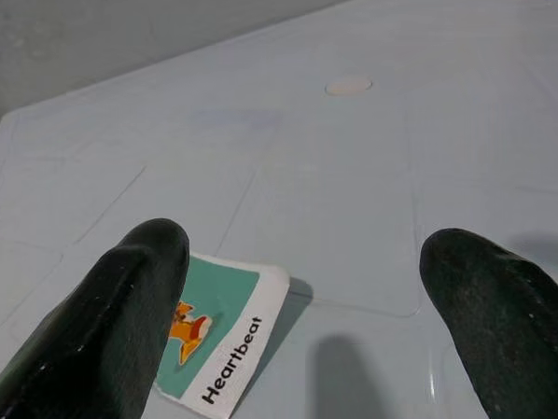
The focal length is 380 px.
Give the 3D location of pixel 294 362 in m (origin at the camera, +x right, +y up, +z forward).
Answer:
(0.006, -0.063, 0.155)

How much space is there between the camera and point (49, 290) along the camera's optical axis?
221 millimetres

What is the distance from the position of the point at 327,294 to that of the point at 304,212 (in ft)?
0.22

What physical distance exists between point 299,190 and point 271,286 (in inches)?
3.44

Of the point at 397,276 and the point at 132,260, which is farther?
the point at 397,276

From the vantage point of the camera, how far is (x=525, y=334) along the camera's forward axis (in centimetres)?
6.5

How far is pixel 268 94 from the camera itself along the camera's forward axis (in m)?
0.41

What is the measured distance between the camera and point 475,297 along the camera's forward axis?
80mm

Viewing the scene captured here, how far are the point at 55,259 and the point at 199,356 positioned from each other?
142mm

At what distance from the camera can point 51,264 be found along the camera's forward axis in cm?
24.0

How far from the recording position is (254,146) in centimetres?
31.7

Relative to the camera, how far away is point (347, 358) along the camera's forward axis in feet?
0.50

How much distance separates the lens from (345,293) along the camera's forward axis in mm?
178

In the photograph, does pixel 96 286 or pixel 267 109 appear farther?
pixel 267 109

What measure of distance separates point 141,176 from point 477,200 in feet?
0.82

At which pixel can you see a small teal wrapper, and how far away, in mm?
(217, 336), 168 mm

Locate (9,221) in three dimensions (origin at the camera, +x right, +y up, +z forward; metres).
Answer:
(-0.215, -0.010, 0.298)

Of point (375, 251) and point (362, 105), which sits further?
point (362, 105)
